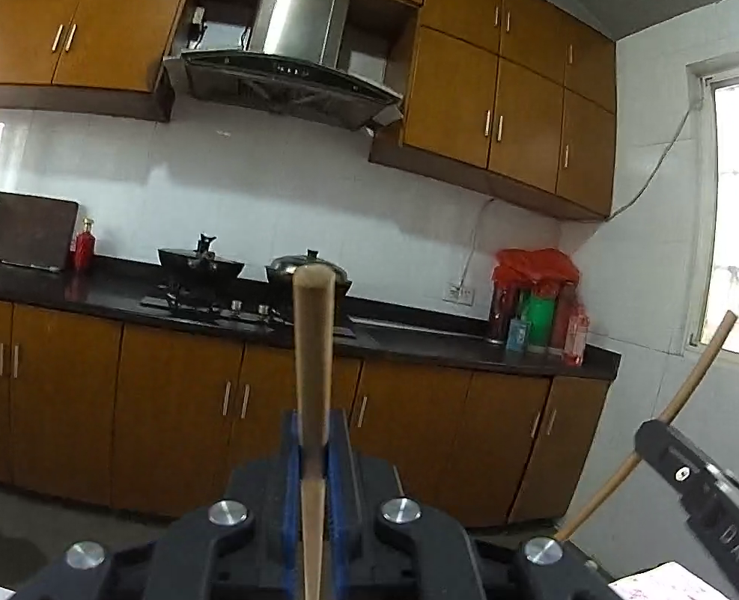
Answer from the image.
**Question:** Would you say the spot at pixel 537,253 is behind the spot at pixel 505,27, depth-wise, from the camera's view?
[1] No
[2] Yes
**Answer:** 2

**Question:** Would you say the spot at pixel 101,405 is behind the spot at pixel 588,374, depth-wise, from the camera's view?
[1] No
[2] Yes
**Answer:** 1

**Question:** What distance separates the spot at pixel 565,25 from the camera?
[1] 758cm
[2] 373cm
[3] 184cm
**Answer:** 3

